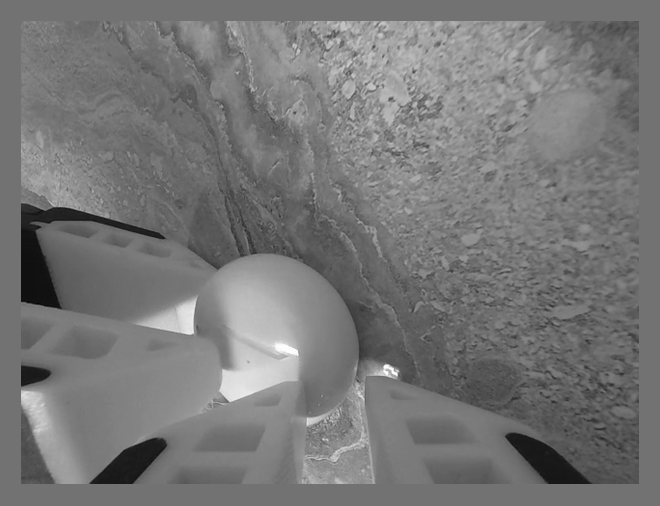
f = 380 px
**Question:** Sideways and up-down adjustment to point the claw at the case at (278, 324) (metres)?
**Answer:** left 0.014 m, up 0.016 m

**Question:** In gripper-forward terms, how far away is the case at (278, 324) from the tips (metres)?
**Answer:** ~0.007 m

